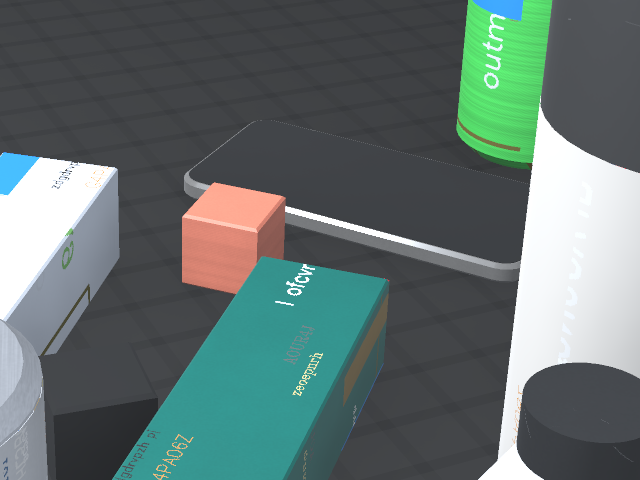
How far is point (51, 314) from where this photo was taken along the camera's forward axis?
553mm

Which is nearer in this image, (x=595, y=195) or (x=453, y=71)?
(x=595, y=195)

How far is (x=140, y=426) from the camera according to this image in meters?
0.49

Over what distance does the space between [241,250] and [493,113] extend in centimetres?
15.3

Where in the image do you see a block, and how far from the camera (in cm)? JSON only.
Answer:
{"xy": [94, 410], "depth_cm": 48.6}

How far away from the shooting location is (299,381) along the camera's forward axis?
49.5 cm

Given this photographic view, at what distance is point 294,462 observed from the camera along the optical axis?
46.0cm

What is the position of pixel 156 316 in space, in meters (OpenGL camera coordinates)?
(-0.059, -0.027, -0.589)

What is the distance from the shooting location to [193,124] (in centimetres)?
73.1

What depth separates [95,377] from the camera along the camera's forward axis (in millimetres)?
498

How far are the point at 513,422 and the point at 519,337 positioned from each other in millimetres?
25

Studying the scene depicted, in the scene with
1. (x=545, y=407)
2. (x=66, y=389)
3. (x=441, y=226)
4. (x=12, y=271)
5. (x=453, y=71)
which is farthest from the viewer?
(x=453, y=71)

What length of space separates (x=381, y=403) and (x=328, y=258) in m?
0.10

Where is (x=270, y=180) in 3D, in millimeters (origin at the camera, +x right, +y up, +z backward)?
(-20, 24, -668)

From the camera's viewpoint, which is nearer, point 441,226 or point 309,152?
point 441,226

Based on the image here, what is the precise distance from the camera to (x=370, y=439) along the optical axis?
53.0cm

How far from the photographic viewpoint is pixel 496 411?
0.55 metres

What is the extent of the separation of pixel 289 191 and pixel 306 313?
139mm

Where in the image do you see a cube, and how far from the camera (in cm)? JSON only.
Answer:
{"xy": [230, 236], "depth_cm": 59.3}
